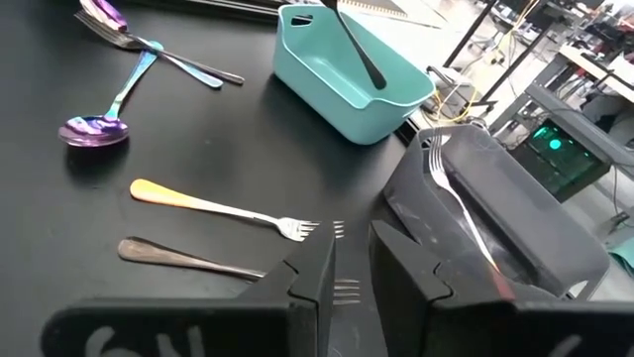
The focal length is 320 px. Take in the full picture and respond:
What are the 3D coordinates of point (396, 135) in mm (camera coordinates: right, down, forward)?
(110, -65, 468)

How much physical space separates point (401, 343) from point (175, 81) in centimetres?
36.1

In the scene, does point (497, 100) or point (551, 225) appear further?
point (497, 100)

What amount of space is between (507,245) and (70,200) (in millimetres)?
432

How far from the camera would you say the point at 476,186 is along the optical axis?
40.4 cm

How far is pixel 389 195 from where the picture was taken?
350 millimetres

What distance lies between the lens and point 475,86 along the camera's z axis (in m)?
2.982

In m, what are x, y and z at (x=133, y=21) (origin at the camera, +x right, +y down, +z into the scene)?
(-0.231, -0.194, 0.389)

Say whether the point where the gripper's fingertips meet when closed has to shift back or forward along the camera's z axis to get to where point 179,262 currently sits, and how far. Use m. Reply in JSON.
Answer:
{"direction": "forward", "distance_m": 0.117}

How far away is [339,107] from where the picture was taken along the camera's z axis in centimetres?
37.8

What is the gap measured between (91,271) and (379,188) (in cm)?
27.9

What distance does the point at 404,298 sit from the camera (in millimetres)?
70

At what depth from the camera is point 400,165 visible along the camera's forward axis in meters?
0.334

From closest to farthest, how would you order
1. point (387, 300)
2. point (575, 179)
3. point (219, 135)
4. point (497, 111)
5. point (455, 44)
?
point (387, 300) → point (219, 135) → point (575, 179) → point (497, 111) → point (455, 44)

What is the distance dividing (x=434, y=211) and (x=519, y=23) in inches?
121.40

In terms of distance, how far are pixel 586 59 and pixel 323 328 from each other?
3.110 metres

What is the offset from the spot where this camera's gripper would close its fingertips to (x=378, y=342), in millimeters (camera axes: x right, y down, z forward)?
(34, 107, 137)

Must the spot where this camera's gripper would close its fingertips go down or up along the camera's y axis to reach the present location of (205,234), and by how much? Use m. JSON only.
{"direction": "down", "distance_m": 0.024}

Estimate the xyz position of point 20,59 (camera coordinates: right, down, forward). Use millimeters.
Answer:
(-269, -107, 284)

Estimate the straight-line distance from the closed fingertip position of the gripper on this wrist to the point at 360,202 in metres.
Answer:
0.237

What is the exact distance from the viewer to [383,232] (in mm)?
93

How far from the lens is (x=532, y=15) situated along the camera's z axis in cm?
257.2

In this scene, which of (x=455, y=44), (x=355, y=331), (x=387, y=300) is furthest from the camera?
(x=455, y=44)

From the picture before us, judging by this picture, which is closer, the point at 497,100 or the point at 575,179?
the point at 575,179

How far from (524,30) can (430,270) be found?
3.415 m

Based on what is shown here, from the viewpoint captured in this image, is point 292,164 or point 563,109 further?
point 563,109

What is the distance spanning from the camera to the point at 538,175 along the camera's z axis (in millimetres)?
2331
